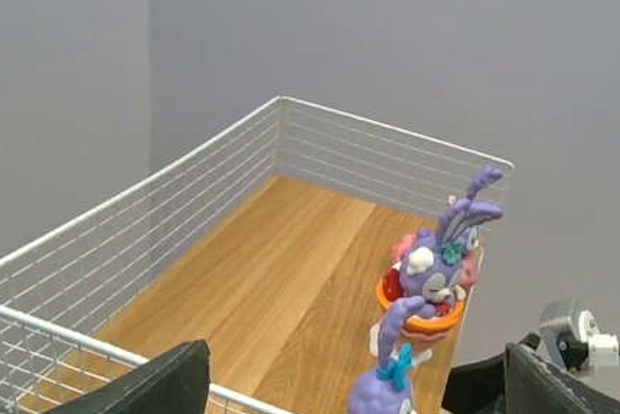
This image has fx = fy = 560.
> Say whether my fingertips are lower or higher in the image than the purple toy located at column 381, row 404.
higher
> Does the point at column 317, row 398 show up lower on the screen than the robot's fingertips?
yes
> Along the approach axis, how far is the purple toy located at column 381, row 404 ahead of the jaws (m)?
0.032 metres
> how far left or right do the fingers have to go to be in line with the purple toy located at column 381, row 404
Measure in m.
right: 0.007 metres
